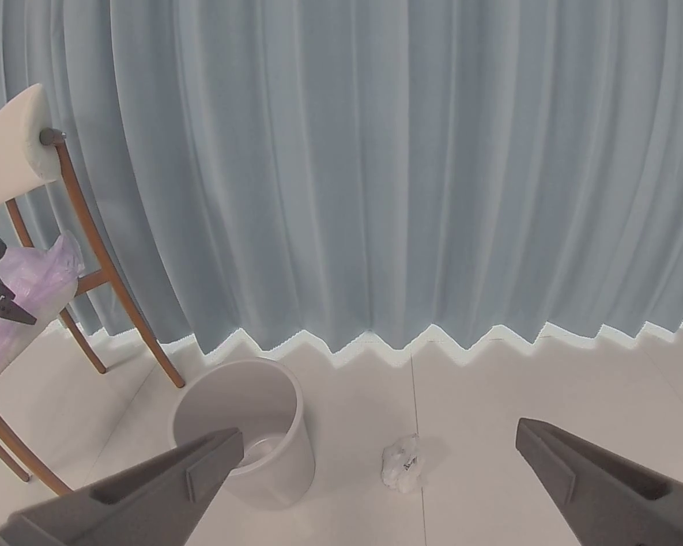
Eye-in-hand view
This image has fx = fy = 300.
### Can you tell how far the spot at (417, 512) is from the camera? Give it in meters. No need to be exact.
0.44 m.

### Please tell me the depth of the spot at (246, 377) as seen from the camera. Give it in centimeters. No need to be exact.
55 cm.

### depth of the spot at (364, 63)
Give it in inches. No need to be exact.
20 in.

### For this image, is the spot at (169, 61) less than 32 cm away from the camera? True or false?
False.

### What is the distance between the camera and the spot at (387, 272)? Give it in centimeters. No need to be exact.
69 cm.

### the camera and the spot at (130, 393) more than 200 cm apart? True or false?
False.

